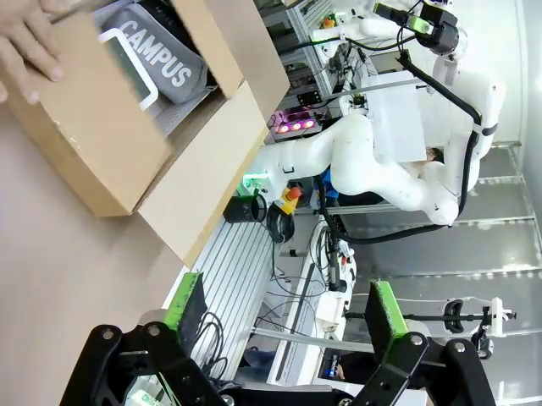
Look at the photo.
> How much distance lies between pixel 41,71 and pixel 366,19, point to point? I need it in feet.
about 5.5 ft
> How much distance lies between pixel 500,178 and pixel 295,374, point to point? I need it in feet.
about 10.8 ft
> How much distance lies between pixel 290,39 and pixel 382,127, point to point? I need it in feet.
about 3.0 ft
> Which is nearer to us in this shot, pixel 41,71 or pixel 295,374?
pixel 41,71
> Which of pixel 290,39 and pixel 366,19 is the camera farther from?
pixel 290,39
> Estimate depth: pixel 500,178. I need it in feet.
about 9.3 ft
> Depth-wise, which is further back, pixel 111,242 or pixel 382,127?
pixel 382,127
